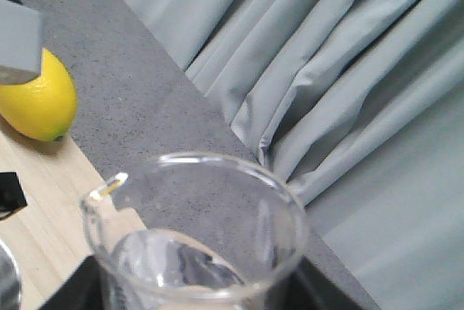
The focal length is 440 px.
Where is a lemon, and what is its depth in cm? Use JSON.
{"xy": [39, 106], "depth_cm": 34.6}
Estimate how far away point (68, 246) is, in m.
0.335
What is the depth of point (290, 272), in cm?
10.1
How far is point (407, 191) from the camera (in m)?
0.601
